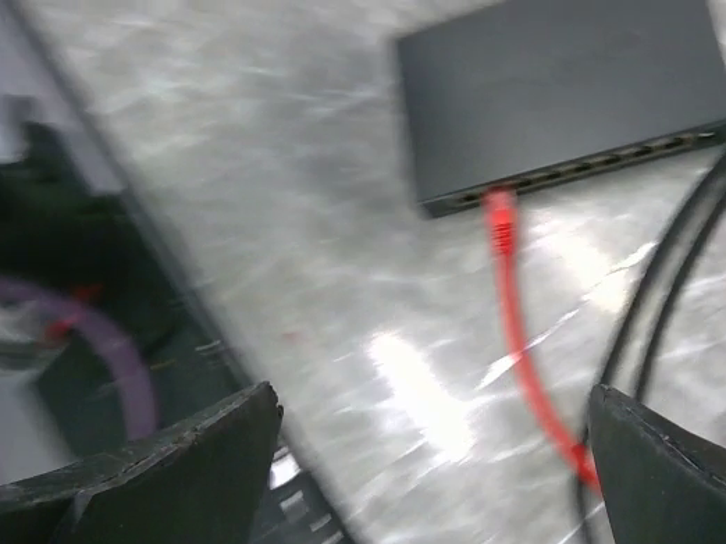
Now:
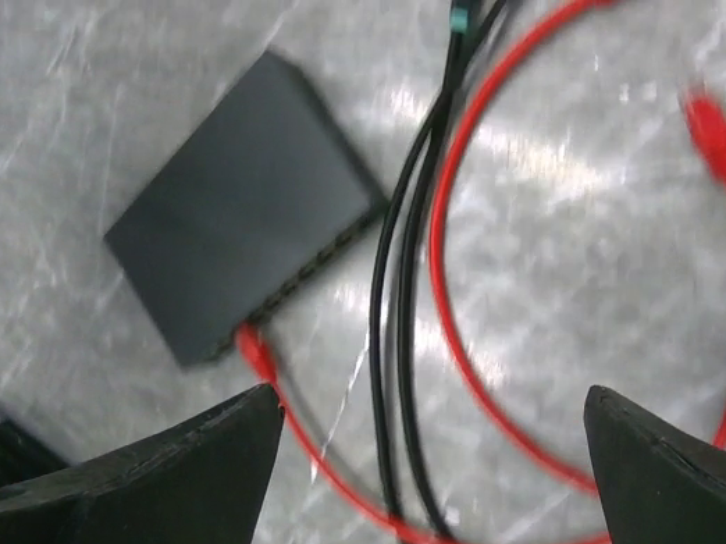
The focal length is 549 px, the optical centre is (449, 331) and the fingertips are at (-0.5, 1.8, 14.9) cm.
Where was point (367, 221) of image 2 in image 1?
[708, 138]
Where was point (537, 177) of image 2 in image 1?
out of view
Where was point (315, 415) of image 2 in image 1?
[528, 311]
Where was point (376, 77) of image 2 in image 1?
out of view
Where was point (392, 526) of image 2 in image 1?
[569, 467]
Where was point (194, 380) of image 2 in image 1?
[389, 228]
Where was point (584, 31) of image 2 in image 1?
out of view
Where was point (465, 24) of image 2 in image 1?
out of view
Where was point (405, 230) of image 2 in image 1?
out of view
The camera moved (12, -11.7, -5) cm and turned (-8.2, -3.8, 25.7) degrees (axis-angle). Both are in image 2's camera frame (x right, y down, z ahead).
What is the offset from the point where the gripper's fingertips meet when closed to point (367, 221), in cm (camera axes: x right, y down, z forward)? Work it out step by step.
Same point in image 1: (708, 138)
Lens distortion: small
Corrected for the turn = (708, 138) rotated by (8.2, 3.8, -25.7) degrees = (634, -76)
Shift in y = -76 − 221 = -297 px
Pixels from centre = -76 − 331 = -407 px
Depth = (focal length × move down − pixels from centre × move ahead) ÷ shift = (549 × (-11.7) − (-407) × (-5)) ÷ (-297) = (-6423.3 − 2035) ÷ (-297) = -8458.3 ÷ (-297) = 28.5 cm
Right of the camera = (x − centre x) × depth ÷ focal length = (367 − 449) × 28.5 ÷ 549 = -4.3 cm
Down from the camera = (y − centre y) × depth ÷ focal length = (221 − 331) × 28.5 ÷ 549 = -5.7 cm
Offset = (right, down, depth) − fingertips = (-4.3, -5.7, 28.5) − (-0.5, 1.8, 14.9) = (-3.8, -7.5, 13.6) cm
Would closing now pinch that exact spot? no
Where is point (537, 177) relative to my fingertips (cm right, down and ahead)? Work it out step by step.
Same point in image 1: out of view, so can't triangulate
Depth ≈ 25.9 cm
Right of the camera = (x − centre x) × depth ÷ focal length = (537 − 449) × 25.9 ÷ 549 = 4.2 cm
Down from the camera = (y − centre y) × depth ÷ focal length = (177 − 331) × 25.9 ÷ 549 = -7.3 cm
Offset = (right, down, depth) − fingertips = (4.2, -7.3, 25.9) − (-0.5, 1.8, 14.9) = (4.7, -9.1, 11.0) cm
Would closing now pinch that exact spot? no
